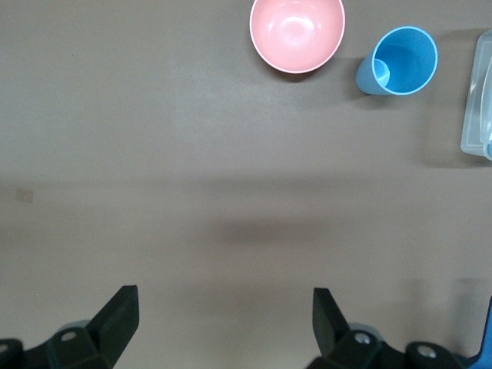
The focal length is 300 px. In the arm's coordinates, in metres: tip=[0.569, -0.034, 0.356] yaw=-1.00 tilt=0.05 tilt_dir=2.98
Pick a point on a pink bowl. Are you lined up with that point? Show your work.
Pink bowl: at (296, 34)
Where the gripper would land: (246, 189)
Offset right in the image ≈ 0.081 m
Offset up in the image ≈ 0.247 m
Image right, in the arm's axes = (cos(yaw), sin(yaw)) = (cos(-1.00), sin(-1.00)) = (0.540, -0.841)
Image up, in the arm's axes = (-sin(yaw), cos(yaw)) = (0.841, 0.540)
Move = offset right × image right + offset up × image up = 0.081 × (0.540, -0.841) + 0.247 × (0.841, 0.540) = (0.251, 0.065) m
Target = tip + move = (0.569, -0.034) + (0.251, 0.065) = (0.820, 0.031) m
Distance to move = √(0.251² + 0.065²) = 0.259 m
Lined up (within 0.02 m)? 0.259 ≥ 0.02, so no
